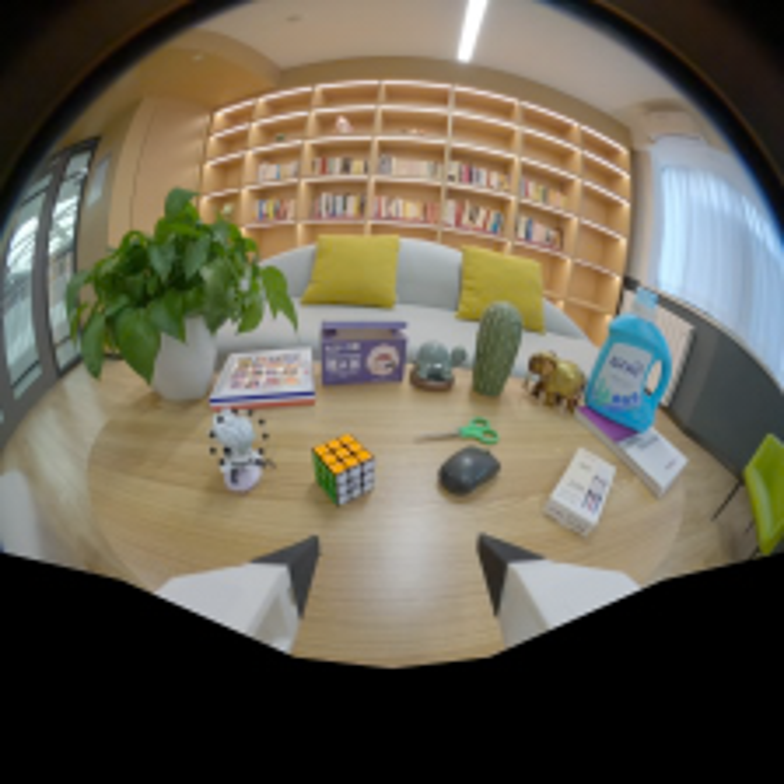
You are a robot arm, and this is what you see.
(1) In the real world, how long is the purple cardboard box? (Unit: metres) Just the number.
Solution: 0.151
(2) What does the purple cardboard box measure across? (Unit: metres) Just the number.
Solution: 0.107
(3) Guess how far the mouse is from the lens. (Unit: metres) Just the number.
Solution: 0.362
